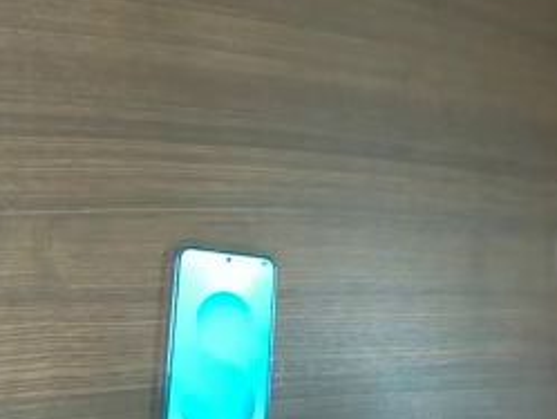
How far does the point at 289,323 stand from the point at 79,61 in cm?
21.7

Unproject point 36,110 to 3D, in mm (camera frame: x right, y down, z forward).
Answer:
(-144, -58, 424)

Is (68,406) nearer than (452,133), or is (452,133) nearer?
(68,406)

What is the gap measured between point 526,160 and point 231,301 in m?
0.306

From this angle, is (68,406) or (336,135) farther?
(336,135)

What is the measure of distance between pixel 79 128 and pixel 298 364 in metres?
0.209

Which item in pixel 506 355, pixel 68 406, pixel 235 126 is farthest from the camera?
pixel 506 355

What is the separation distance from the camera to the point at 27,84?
42.4 centimetres

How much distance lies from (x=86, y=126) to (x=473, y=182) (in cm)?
31.4

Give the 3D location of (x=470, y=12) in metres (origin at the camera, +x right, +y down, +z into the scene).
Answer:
(0.159, -0.164, 0.617)

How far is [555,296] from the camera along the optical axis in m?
0.619

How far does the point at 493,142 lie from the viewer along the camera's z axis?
60.9 cm

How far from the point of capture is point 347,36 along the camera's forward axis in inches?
21.58

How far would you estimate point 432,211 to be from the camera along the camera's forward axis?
0.565 metres

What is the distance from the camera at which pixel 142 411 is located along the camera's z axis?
16.88 inches

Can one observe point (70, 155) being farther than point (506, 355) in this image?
No

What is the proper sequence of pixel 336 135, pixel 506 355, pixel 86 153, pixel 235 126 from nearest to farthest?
pixel 86 153 < pixel 235 126 < pixel 336 135 < pixel 506 355

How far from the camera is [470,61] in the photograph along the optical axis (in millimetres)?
609

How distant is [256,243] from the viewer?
0.484 meters

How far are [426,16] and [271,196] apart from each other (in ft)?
0.696

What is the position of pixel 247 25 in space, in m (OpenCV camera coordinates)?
(-0.023, -0.127, 0.506)

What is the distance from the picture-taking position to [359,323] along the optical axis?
0.516 metres

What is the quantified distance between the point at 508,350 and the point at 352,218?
0.579ft
